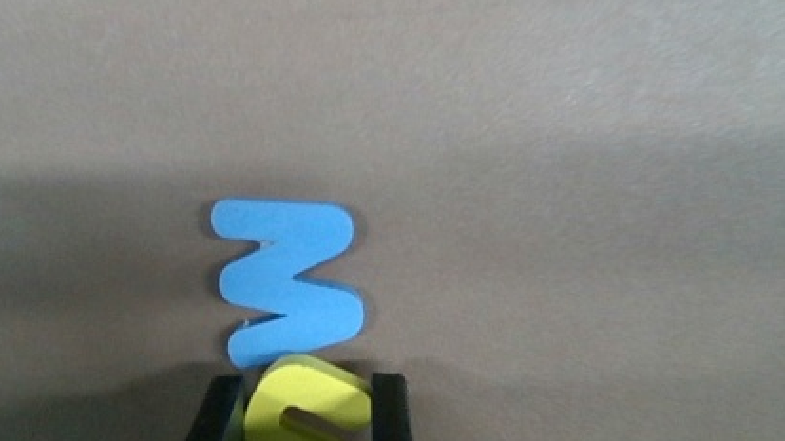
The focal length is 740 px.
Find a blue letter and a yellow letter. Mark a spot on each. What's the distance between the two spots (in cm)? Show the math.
Blue letter: at (289, 282), depth ≈ 16.9 cm
Yellow letter: at (270, 413), depth ≈ 16.0 cm
Gap in the image plane ≈ 2.7 cm
Depth gap = 16.9 - 16.0 = 0.9 cm
Straight-line distance = sqrt(gap in the image plane^2 + depth gap^2) = sqrt(2.7^2 + 0.9^2) = 2.8 cm
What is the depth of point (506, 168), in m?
0.172
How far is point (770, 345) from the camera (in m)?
0.170
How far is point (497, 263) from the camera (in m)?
0.172
